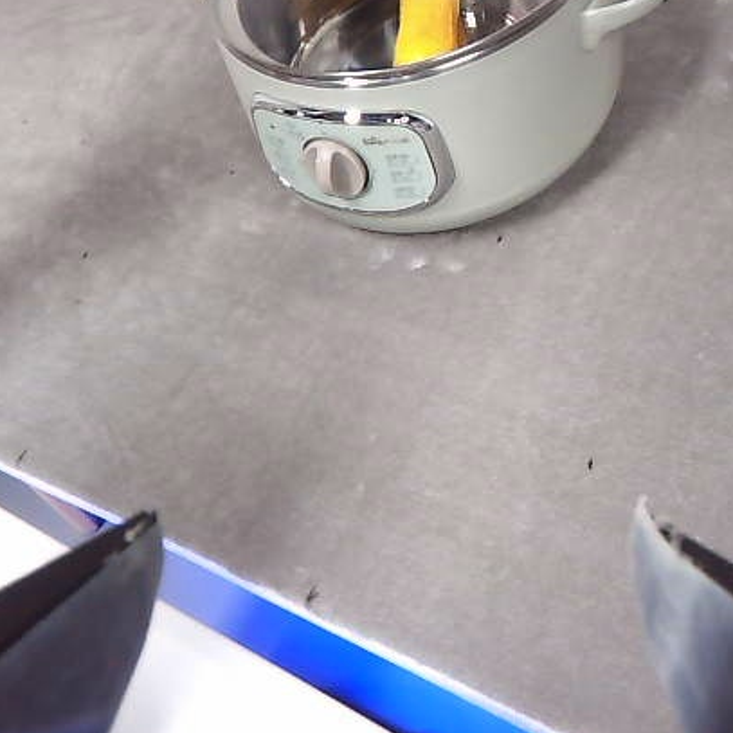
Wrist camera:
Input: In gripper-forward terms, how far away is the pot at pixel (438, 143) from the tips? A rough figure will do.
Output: approximately 35cm
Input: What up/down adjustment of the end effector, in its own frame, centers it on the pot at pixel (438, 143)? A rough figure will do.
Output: up by 3cm
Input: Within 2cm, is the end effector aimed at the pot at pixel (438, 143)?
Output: no
